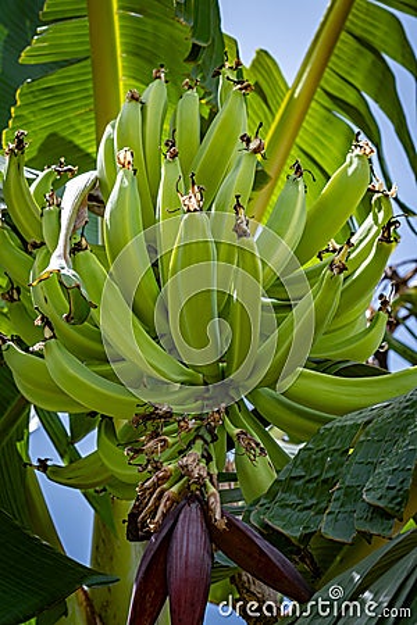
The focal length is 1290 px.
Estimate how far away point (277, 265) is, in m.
1.053
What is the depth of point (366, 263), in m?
1.061
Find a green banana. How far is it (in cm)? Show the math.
Location: (129, 245)
Opposite edges: (120, 153), (152, 332)
Span in pixels = sqrt((152 - 120)**2 + (332 - 153)**2) = 182 px
Physical span ~ 14.5 cm
Depth = focal length * physical span / span in pixels = 1290 * 14.5 / 182 = 102.8 cm
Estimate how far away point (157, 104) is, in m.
1.165
